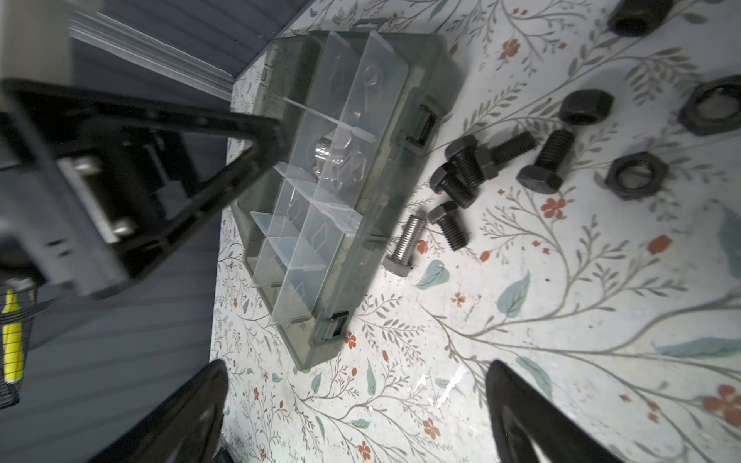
1. Were the silver screw seen at <124, 227> swapped with the black screw seen at <444, 216>, would the silver screw seen at <124, 227> move toward the left side of the frame?
no
2. Turn the photo upside down with a half-turn. Is the silver screw seen at <124, 227> then to the left or right of the dark grey screw seen at <444, 180>?
right
3. With the picture turned half a revolution, where would the gripper lie relative to the dark grey screw seen at <444, 180>, right or left?
right
